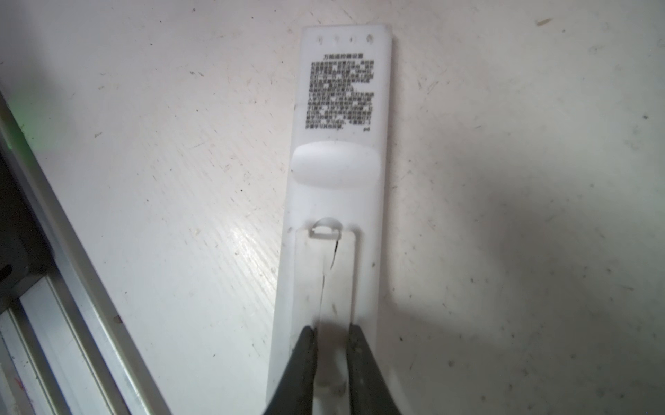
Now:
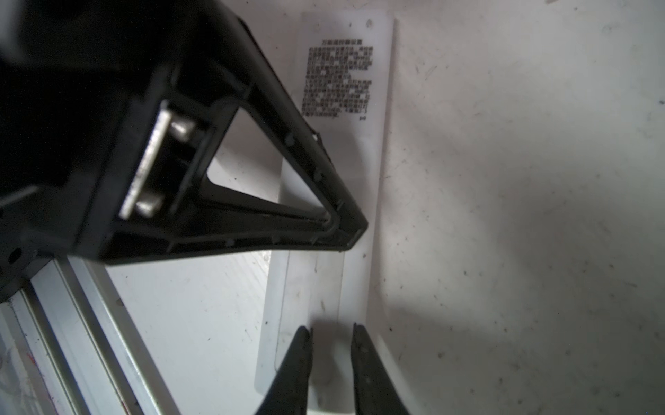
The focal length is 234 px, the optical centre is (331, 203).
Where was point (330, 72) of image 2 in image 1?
[333, 85]
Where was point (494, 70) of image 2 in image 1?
[492, 85]
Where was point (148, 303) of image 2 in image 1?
[149, 319]
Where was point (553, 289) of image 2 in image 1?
[556, 295]
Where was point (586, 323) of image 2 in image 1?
[589, 327]
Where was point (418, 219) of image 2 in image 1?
[424, 228]
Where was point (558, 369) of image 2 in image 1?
[564, 373]
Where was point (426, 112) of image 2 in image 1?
[429, 125]
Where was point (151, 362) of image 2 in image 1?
[152, 382]
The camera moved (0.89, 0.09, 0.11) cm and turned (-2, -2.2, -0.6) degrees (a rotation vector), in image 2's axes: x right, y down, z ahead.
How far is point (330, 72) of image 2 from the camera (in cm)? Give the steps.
In image 1: (333, 85)
Lens distortion: small, but non-square pixels can throw off triangulation
Estimated depth ≈ 11.2 cm
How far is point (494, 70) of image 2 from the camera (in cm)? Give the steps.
In image 1: (492, 85)
Lens distortion: small, but non-square pixels can throw off triangulation
Estimated depth ≈ 11.8 cm
